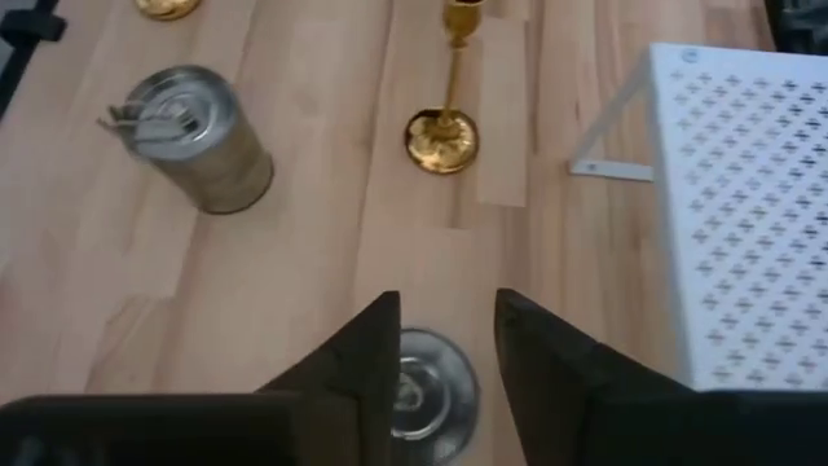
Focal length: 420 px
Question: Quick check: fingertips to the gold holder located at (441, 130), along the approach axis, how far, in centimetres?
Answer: about 28.0 cm

